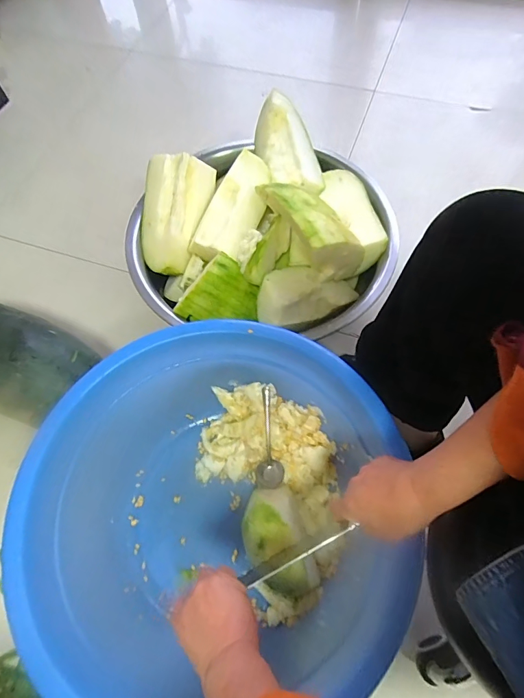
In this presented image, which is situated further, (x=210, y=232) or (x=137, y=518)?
(x=210, y=232)

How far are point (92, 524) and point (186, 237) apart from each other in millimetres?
509

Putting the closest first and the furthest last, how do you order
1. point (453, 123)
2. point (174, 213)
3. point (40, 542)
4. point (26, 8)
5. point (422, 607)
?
point (40, 542)
point (422, 607)
point (174, 213)
point (453, 123)
point (26, 8)

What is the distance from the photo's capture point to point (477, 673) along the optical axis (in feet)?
1.38

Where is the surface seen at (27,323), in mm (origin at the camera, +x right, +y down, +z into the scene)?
(-388, -42, 666)

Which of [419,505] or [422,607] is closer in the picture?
[419,505]

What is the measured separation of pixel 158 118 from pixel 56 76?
0.33 meters

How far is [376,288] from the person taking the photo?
682mm

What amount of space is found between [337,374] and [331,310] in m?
0.20

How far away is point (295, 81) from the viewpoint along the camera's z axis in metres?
1.15

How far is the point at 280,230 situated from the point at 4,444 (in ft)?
2.08

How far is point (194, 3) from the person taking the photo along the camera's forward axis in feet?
5.34

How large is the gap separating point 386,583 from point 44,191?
1.13 m

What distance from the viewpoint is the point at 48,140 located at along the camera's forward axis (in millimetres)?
1130

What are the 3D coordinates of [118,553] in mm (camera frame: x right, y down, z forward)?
(-223, 319, 627)

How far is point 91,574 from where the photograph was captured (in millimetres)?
582

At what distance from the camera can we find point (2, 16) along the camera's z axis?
4.488ft

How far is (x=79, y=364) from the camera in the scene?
65.3 centimetres

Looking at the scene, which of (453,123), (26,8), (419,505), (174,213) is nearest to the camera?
(419,505)

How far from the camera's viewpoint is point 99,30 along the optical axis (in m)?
1.51

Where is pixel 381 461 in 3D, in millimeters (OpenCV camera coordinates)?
(125, 118, 422)

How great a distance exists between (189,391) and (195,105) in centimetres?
97.0

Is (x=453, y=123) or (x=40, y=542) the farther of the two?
(x=453, y=123)
